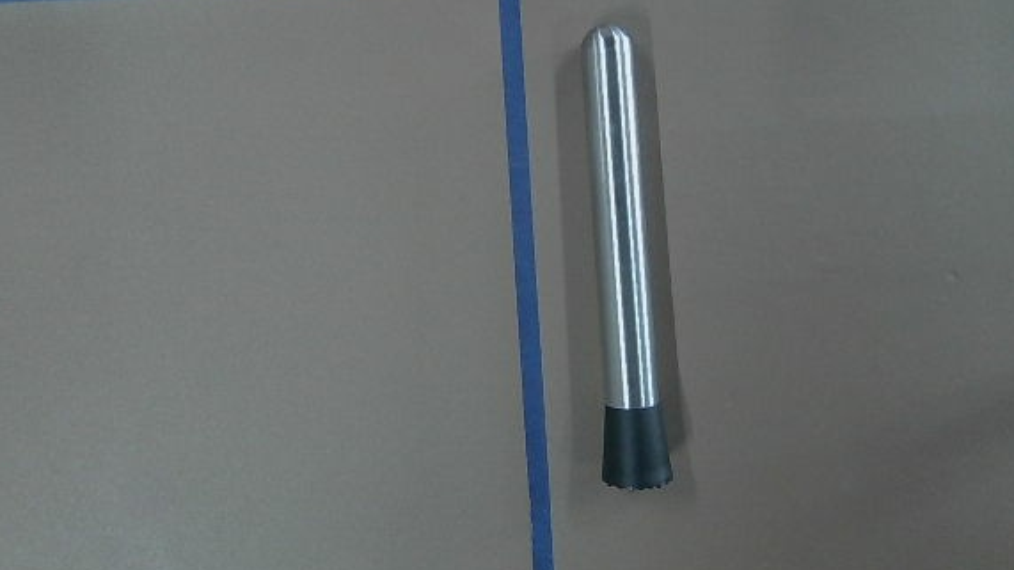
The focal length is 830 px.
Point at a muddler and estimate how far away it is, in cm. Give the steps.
Location: (629, 272)
Edge pixels: (616, 26), (638, 489)
Size in pixels = √((638 - 616)² + (489 - 26)²) = 464 px
Physical size ≈ 20.8 cm
Depth = focal length × physical size / size in pixels = 830 × 20.8 / 464 = 37.2 cm
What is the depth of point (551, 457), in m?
0.389
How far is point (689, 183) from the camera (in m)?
0.392
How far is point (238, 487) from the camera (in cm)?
38.2
